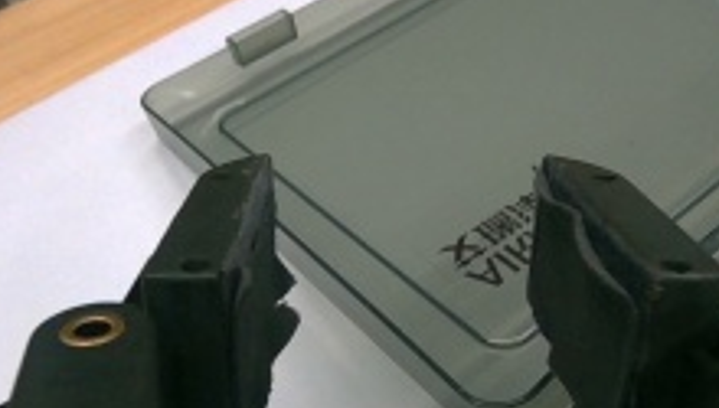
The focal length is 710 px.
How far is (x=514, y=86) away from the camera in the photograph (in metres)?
0.187

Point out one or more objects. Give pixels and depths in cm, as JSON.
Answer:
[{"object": "opened lid", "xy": [629, 63], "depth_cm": 18.6}]

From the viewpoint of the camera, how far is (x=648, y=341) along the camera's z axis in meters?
0.073

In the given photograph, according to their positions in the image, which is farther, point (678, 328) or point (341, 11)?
point (341, 11)

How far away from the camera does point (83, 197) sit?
0.187 meters

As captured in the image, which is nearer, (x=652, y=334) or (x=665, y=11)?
(x=652, y=334)

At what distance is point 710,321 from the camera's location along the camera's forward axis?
7.3 centimetres

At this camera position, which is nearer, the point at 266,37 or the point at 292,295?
the point at 292,295

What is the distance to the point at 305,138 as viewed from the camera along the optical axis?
18.3cm

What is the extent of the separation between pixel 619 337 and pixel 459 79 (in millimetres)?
125

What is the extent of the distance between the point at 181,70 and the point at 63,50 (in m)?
0.086

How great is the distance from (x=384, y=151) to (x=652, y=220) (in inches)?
3.86

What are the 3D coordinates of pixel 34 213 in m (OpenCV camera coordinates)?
(-0.085, 0.003, 0.184)

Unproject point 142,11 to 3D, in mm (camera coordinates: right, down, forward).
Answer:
(-84, -74, 278)

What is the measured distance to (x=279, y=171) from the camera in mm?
175

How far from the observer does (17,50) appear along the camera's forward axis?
0.883ft

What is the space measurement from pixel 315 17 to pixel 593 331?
0.524ft

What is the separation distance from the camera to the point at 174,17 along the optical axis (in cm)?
27.2
